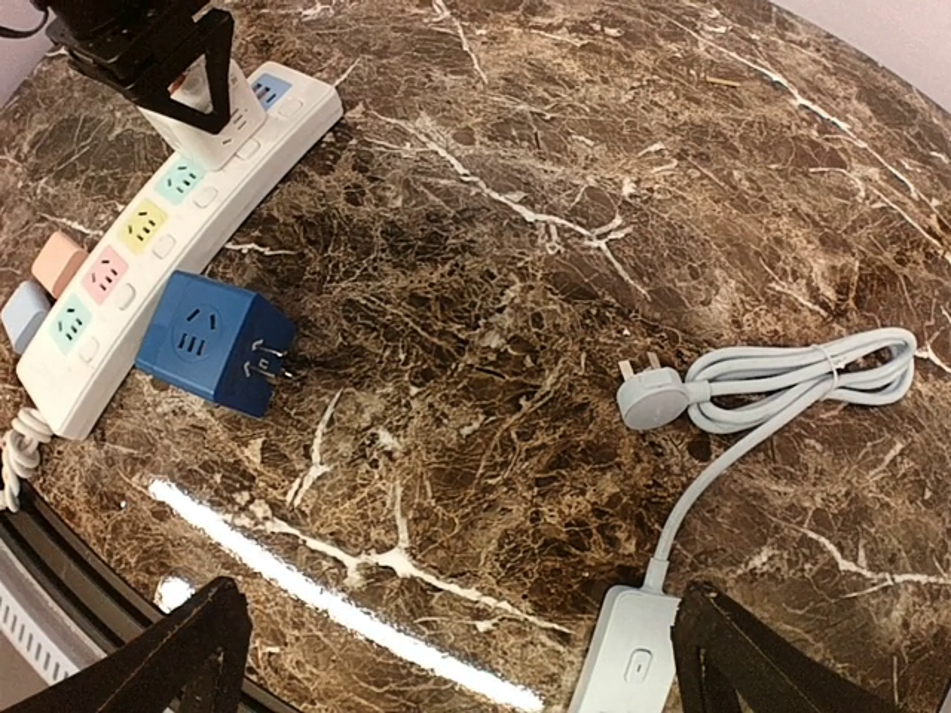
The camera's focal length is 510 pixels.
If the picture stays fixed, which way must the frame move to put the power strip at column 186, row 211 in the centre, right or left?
Left
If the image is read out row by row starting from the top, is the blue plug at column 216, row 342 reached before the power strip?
No
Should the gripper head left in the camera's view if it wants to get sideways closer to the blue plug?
Yes
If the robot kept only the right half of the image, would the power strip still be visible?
No
